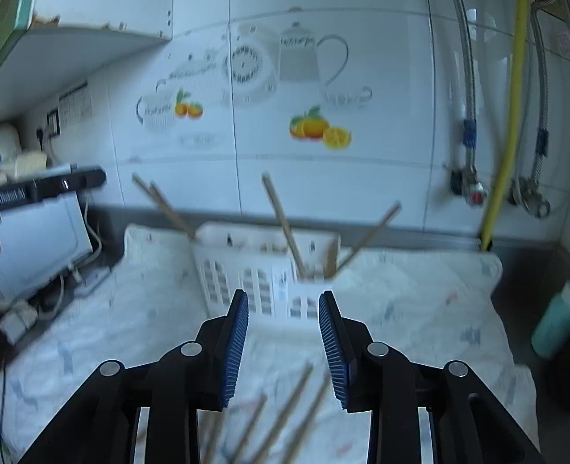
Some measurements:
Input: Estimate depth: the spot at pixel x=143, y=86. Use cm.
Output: It's about 45.5 centimetres away.
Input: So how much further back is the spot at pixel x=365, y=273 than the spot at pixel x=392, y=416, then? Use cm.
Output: Depth difference is 40.3 centimetres.
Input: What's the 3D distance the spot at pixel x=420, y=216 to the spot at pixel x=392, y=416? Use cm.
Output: About 43.3 centimetres.
